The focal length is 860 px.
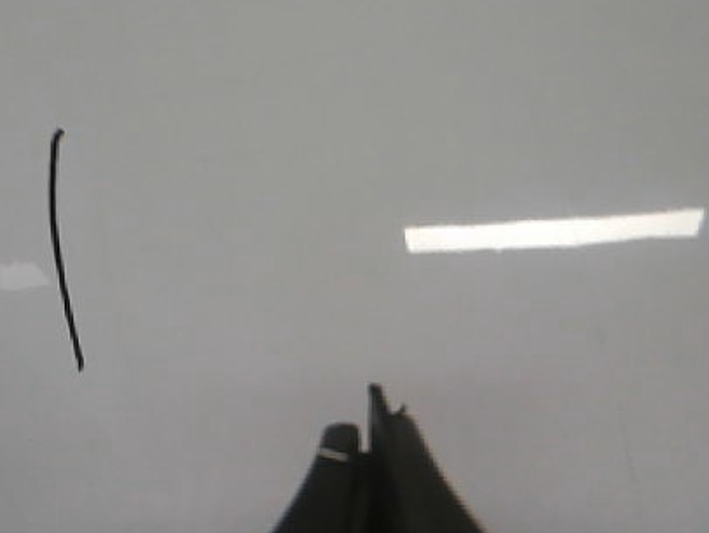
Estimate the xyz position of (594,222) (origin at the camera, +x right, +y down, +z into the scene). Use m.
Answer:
(0.102, -0.019, 0.364)

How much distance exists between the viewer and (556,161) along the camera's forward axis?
14.47 inches

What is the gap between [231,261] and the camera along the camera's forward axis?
38.8 cm

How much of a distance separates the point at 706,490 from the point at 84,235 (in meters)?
0.292

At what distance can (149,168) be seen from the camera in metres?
0.397

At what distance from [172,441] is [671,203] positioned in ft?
0.788

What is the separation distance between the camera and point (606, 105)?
1.199 feet

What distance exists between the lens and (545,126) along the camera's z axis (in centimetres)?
36.9

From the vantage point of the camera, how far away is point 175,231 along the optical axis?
39.3cm

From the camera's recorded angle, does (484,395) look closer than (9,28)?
Yes

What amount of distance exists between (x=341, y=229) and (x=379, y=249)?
0.019 meters

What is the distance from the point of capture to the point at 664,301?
35.9 cm

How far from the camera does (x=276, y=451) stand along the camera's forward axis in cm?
38.1

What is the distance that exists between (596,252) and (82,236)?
0.231 metres

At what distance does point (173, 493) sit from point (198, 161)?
15.0cm

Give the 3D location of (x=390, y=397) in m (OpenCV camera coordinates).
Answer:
(0.016, 0.057, 0.374)

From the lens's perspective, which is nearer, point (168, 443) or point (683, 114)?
point (683, 114)

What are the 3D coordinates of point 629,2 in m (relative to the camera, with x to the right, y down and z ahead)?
(0.117, -0.113, 0.367)

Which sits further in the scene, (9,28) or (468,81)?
(9,28)

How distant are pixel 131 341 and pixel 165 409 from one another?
0.035 m

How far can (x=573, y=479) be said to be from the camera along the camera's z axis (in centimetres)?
36.1
